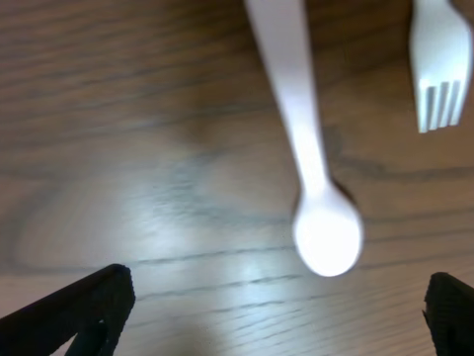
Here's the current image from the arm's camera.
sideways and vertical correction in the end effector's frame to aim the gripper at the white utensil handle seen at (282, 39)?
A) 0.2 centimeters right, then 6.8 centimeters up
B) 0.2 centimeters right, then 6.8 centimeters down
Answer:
A
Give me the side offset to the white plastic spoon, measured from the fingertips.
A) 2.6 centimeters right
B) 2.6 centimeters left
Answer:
A
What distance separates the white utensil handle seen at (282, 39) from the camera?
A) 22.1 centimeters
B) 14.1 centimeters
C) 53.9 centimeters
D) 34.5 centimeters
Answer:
B
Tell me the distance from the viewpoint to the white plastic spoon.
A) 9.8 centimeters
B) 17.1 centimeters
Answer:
B
